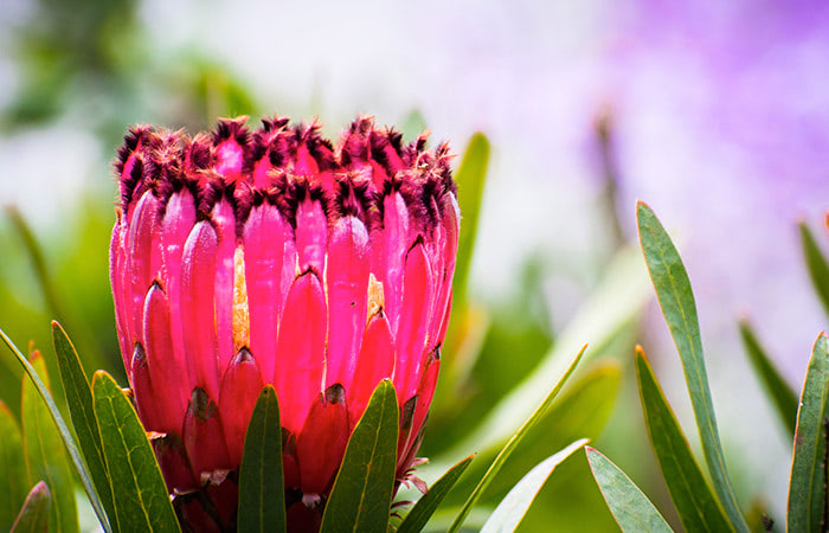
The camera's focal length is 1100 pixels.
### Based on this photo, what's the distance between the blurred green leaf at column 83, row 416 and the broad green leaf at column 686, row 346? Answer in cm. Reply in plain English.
From the blurred green leaf at column 83, row 416 to the broad green leaf at column 686, row 346 it is 12.2 cm.

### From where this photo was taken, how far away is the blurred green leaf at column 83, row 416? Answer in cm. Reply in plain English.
Relative to the camera, the blurred green leaf at column 83, row 416 sits at a depth of 21.7 cm.

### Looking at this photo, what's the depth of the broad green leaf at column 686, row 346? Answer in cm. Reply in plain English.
Seen from the camera, the broad green leaf at column 686, row 346 lies at a depth of 22.7 cm.

